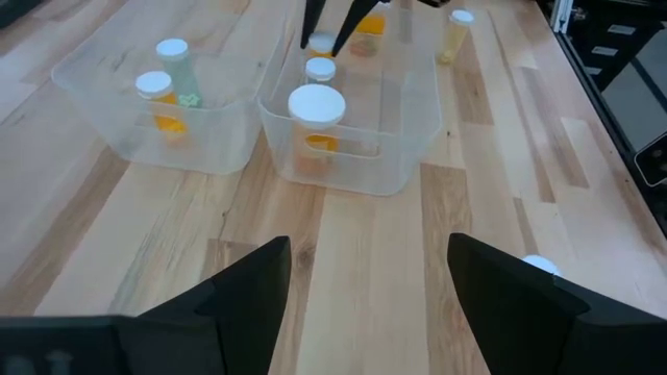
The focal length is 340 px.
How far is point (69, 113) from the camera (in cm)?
32.6
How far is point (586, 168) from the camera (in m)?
0.356
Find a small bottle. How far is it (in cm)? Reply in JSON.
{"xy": [316, 103], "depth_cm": 26.4}
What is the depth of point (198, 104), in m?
0.348
